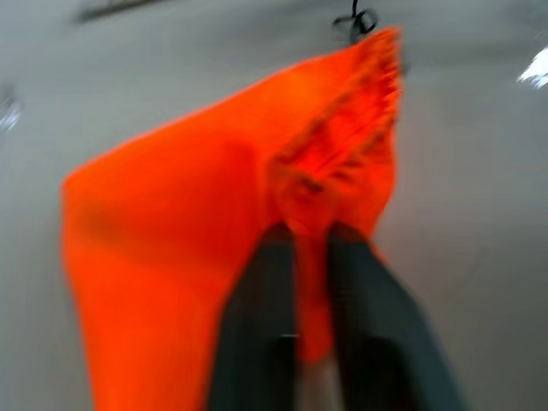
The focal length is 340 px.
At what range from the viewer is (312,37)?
200mm

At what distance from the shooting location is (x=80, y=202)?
0.140 m

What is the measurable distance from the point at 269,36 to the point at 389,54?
97mm

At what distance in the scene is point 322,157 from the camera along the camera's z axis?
4.21 inches

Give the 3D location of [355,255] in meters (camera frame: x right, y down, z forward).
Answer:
(0.018, 0.010, 0.074)

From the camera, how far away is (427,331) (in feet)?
0.204

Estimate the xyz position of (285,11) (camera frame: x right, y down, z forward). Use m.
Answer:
(0.009, -0.131, 0.222)

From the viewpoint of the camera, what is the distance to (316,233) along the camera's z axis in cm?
9.1

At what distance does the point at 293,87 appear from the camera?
0.137 m

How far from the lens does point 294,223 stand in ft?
0.301

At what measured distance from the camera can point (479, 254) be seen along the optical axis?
107mm

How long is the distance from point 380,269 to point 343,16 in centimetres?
18.7

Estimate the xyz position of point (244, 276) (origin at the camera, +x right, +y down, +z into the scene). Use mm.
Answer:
(-6, 15, 71)

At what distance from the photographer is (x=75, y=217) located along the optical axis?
13.9cm
